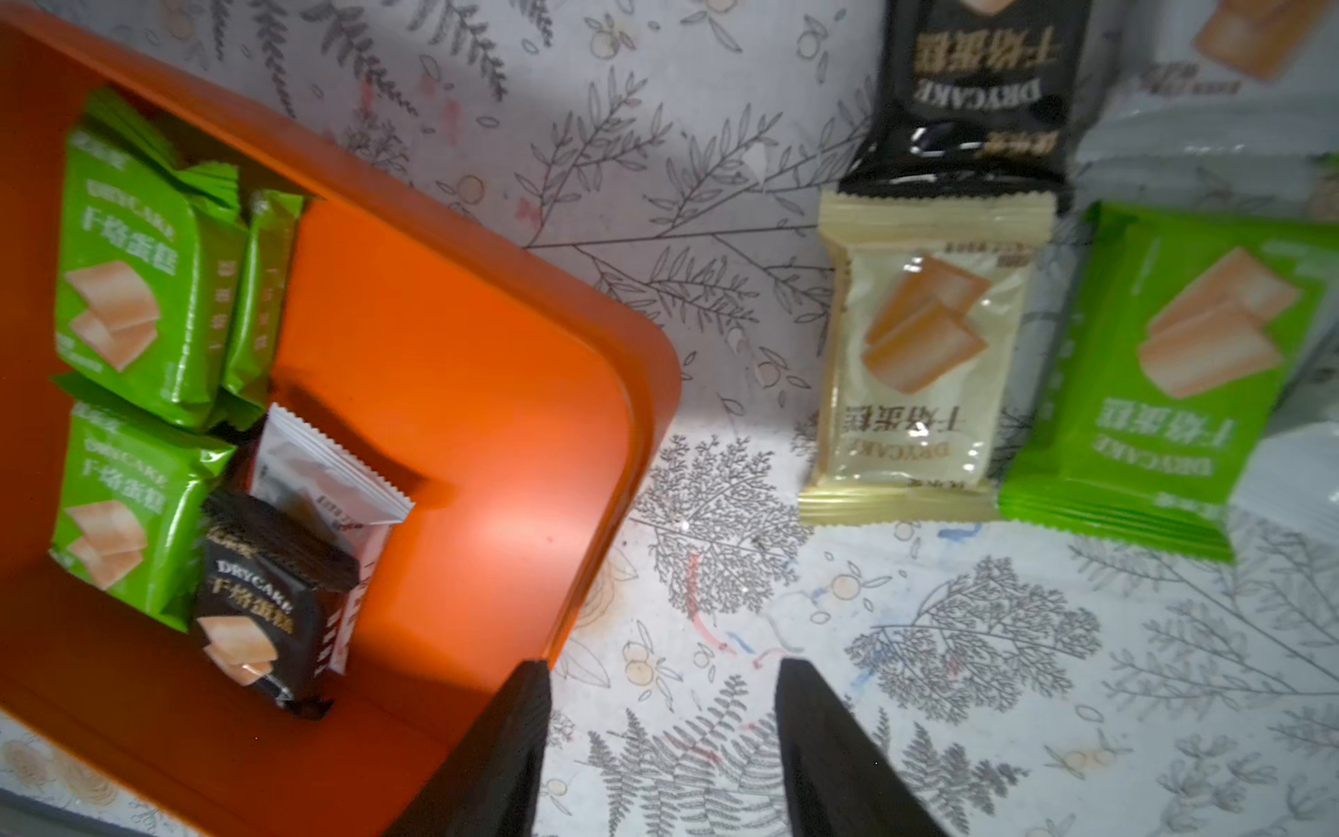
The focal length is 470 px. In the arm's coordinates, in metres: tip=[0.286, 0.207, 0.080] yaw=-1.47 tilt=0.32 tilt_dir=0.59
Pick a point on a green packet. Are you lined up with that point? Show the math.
Green packet: at (1201, 291)
Going straight down, the gripper lands at: (695, 539)
Gap right in the image ≈ 0.120 m
Gap up in the image ≈ 0.075 m
Image right, in the arm's axes = (cos(yaw), sin(yaw)) = (cos(-1.47), sin(-1.47)) = (0.101, -0.995)
Image up, in the arm's axes = (-sin(yaw), cos(yaw)) = (0.995, 0.101)
Move = gap right * image right + gap up * image up = 0.120 * (0.101, -0.995) + 0.075 * (0.995, 0.101) = (0.087, -0.112) m
Goal = tip + move = (0.286, 0.207) + (0.087, -0.112) = (0.373, 0.095) m
Length of the move = sqrt(0.087^2 + (-0.112)^2) = 0.142 m
Lined up (within 0.02 m)? 0.142 >= 0.02, so no
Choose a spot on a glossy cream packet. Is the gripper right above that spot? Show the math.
Glossy cream packet: at (932, 259)
Going straight down, the gripper lands at: (695, 539)
Gap right in the image ≈ 0.059 m
Gap up in the image ≈ 0.083 m
Image right, in the arm's axes = (cos(yaw), sin(yaw)) = (cos(-1.47), sin(-1.47)) = (0.101, -0.995)
Image up, in the arm's axes = (-sin(yaw), cos(yaw)) = (0.995, 0.101)
Move = gap right * image right + gap up * image up = 0.059 * (0.101, -0.995) + 0.083 * (0.995, 0.101) = (0.089, -0.050) m
Goal = tip + move = (0.286, 0.207) + (0.089, -0.050) = (0.375, 0.157) m
Length of the move = sqrt(0.089^2 + (-0.050)^2) = 0.102 m
Lined up (within 0.02 m)? 0.102 >= 0.02, so no
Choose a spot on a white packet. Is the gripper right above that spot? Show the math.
White packet: at (309, 478)
Going straight down, the gripper lands at: (695, 539)
Gap right in the image ≈ -0.130 m
Gap up in the image ≈ 0.019 m
Image right, in the arm's axes = (cos(yaw), sin(yaw)) = (cos(-1.47), sin(-1.47)) = (0.101, -0.995)
Image up, in the arm's axes = (-sin(yaw), cos(yaw)) = (0.995, 0.101)
Move = gap right * image right + gap up * image up = -0.130 * (0.101, -0.995) + 0.019 * (0.995, 0.101) = (0.006, 0.131) m
Goal = tip + move = (0.286, 0.207) + (0.006, 0.131) = (0.292, 0.338) m
Length of the move = sqrt(0.006^2 + 0.131^2) = 0.131 m
Lined up (within 0.02 m)? 0.131 >= 0.02, so no
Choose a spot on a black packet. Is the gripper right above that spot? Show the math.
Black packet: at (969, 132)
Going straight down, the gripper lands at: (695, 539)
Gap right in the image ≈ 0.064 m
Gap up in the image ≈ 0.109 m
Image right, in the arm's axes = (cos(yaw), sin(yaw)) = (cos(-1.47), sin(-1.47)) = (0.101, -0.995)
Image up, in the arm's axes = (-sin(yaw), cos(yaw)) = (0.995, 0.101)
Move = gap right * image right + gap up * image up = 0.064 * (0.101, -0.995) + 0.109 * (0.995, 0.101) = (0.115, -0.053) m
Goal = tip + move = (0.286, 0.207) + (0.115, -0.053) = (0.401, 0.154) m
Length of the move = sqrt(0.115^2 + (-0.053)^2) = 0.127 m
Lined up (within 0.02 m)? 0.127 >= 0.02, so no
